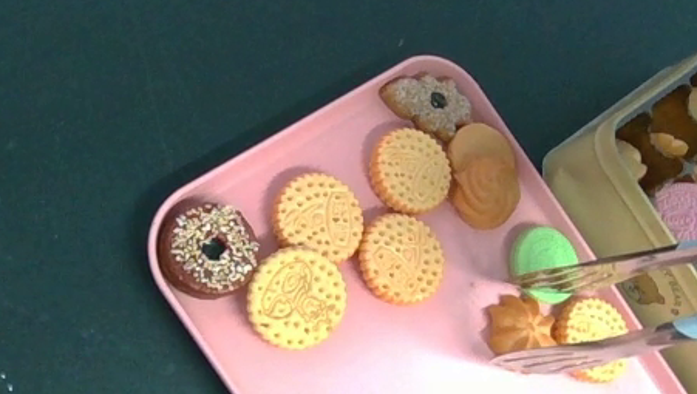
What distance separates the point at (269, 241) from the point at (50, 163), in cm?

About 10.6 centimeters.

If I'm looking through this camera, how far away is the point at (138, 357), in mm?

Roughly 285 millimeters.

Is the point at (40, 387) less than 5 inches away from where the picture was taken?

nope

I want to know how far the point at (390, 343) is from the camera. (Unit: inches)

Its depth is about 13.2 inches.

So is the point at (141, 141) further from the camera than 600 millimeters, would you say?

nope

